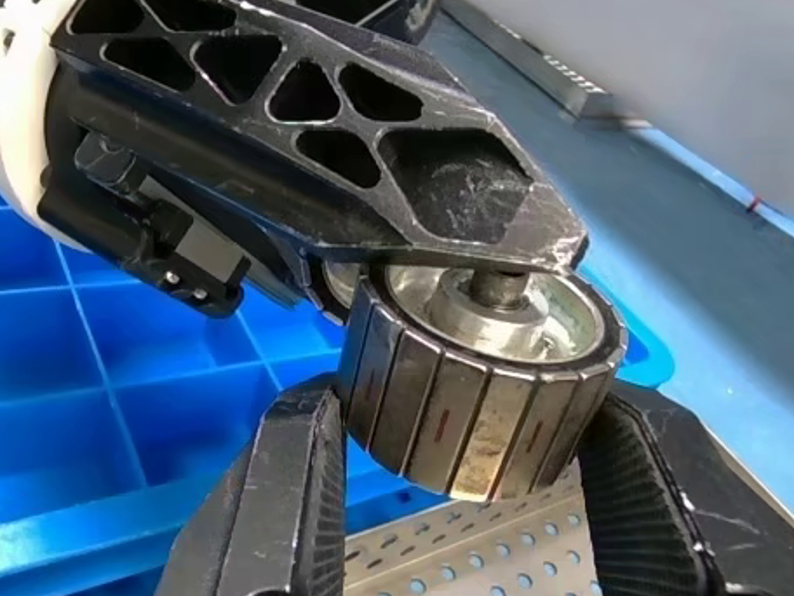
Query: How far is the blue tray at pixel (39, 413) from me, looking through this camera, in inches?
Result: 8.2 in.
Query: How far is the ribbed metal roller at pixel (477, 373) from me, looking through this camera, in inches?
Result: 3.0 in.
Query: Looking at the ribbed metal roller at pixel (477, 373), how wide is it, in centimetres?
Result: 3.2 cm.
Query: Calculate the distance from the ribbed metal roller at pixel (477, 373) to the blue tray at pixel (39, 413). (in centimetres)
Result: 17.8 cm.
